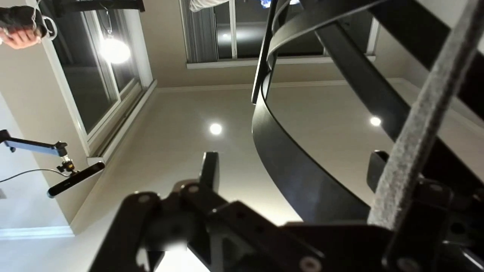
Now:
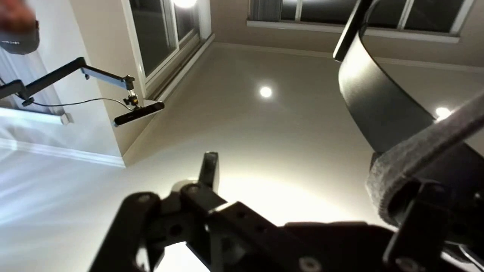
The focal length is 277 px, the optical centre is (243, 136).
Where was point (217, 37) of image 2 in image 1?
[160, 82]
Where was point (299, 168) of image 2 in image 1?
[260, 198]
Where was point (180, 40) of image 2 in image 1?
[120, 91]
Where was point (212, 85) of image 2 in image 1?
[161, 130]
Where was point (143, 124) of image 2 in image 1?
[90, 184]
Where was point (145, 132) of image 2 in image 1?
[94, 191]
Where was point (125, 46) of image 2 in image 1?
[59, 107]
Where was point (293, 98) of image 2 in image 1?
[243, 130]
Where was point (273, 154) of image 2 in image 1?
[232, 189]
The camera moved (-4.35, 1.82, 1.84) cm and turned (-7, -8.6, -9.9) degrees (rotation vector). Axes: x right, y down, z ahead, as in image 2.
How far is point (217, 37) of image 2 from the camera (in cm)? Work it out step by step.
In image 1: (160, 82)
Lens distortion: small
With the camera's turn undone = (160, 82) rotated by (7, 8.6, 9.9) degrees = (215, 38)
Disparity in x = 215 - 217 = -2 px, too small to triangulate
Depth ≈ 441.3 cm
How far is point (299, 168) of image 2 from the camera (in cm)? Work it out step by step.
In image 1: (260, 198)
Lens distortion: small
With the camera's turn undone = (260, 198) rotated by (7, 8.6, 9.9) degrees = (293, 170)
Disparity in x = 293 - 299 = -6 px, too small to triangulate
Depth ≈ 238.9 cm
